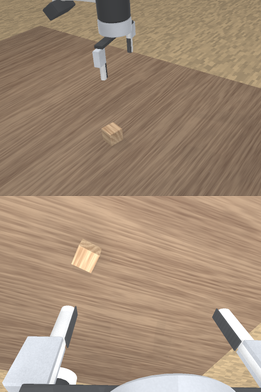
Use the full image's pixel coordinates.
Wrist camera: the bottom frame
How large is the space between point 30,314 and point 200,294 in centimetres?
31.6

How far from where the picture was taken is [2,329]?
0.327m

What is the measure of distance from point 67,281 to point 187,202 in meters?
0.207

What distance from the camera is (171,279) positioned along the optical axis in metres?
0.282

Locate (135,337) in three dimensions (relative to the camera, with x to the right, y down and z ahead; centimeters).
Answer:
(0.9, 9.4, 36.0)

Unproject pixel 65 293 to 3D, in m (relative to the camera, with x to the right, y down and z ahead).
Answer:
(-0.115, 0.000, 0.286)

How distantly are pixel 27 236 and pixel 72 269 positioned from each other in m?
0.077

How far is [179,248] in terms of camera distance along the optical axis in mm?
252

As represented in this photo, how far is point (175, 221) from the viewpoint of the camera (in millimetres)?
230

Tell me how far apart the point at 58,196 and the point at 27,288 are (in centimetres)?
16.0

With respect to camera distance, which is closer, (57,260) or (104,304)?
(57,260)

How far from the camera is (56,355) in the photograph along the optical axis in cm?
9.1

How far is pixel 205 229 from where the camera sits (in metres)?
0.240

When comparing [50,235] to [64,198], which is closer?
[64,198]

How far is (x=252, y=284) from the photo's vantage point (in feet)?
0.974

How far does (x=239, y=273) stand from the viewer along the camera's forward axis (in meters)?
0.283
